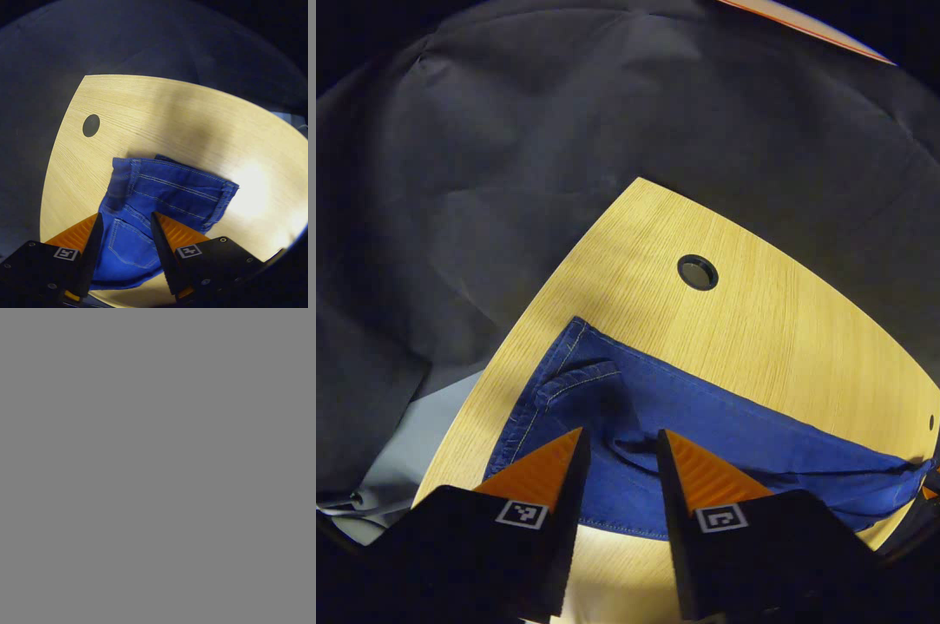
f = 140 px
Of the table at <172, 111> and the surface at <74, 146>, the one in front from the camera's view is the table at <172, 111>.
The surface at <93, 130> is at a depth of 254 millimetres.
The camera sees the jeans at <163, 188> at a depth of 177 millimetres.
